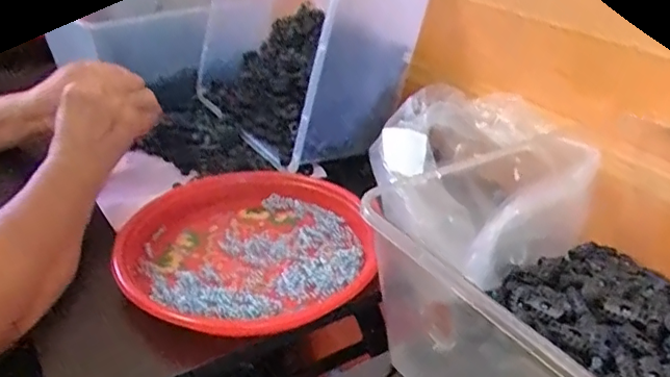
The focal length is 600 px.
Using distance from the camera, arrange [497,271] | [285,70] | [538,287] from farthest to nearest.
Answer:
1. [285,70]
2. [497,271]
3. [538,287]

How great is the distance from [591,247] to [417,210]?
161mm

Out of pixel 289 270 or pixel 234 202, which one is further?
pixel 234 202

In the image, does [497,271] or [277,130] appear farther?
[277,130]

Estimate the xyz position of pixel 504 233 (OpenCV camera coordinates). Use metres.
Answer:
(0.141, 0.038, 0.497)

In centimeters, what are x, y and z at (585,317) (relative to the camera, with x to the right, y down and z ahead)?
(17.0, 8.7, 40.5)

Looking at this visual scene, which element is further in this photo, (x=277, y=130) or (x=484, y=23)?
(x=277, y=130)

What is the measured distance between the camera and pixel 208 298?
51.6 centimetres

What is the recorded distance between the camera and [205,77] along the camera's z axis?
39.17 inches

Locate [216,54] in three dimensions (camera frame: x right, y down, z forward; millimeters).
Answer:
(-200, -227, 1010)

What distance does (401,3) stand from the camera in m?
0.72

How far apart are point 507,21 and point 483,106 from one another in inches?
3.81

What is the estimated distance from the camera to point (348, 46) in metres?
0.68

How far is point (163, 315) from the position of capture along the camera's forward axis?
1.519ft

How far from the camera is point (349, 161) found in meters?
0.77

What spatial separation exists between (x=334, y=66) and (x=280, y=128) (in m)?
0.20

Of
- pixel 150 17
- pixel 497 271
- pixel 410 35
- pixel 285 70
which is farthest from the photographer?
pixel 150 17

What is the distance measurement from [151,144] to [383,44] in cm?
37.8

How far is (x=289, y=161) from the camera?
0.69 meters

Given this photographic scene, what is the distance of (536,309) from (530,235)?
0.349ft

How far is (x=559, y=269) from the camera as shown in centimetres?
48.3

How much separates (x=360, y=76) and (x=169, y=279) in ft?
1.09

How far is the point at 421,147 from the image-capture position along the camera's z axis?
0.62 m
